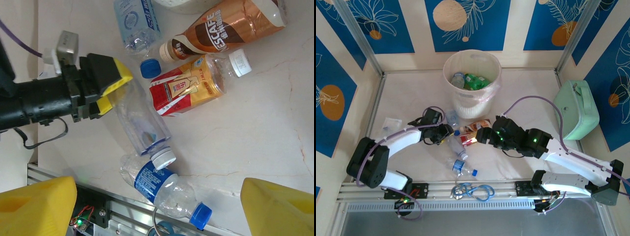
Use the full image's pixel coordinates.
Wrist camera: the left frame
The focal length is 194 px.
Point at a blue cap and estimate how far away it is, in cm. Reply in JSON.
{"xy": [201, 216], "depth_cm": 25.3}
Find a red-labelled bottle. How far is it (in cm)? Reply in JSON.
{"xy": [189, 91], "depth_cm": 24.3}
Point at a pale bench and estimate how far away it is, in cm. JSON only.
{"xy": [269, 123], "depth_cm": 23.9}
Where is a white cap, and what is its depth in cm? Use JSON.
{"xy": [163, 159], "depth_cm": 27.0}
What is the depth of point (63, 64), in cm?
25.6
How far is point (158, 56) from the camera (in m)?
0.315
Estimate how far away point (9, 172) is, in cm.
61.3
